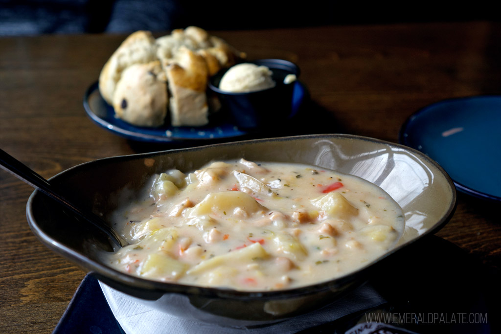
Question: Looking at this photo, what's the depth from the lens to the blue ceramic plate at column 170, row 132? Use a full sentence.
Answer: Seen from the camera, the blue ceramic plate at column 170, row 132 lies at a depth of 55.4 cm.

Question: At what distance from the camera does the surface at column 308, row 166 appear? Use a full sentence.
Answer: The surface at column 308, row 166 lies at roughly 41.4 cm from the camera.

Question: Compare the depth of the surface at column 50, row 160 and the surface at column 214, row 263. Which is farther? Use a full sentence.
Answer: Seen from the camera, of the surface at column 50, row 160 and the surface at column 214, row 263 the further one is the surface at column 50, row 160.

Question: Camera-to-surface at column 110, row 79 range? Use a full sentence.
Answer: In this image, the depth of the surface at column 110, row 79 is roughly 59.4 cm.

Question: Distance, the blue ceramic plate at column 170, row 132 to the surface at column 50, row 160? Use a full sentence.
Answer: The direct distance between the blue ceramic plate at column 170, row 132 and the surface at column 50, row 160 works out to 9.7 cm.

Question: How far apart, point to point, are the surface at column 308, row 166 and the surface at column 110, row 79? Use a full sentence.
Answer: From the surface at column 308, row 166 to the surface at column 110, row 79 it is 24.9 cm.

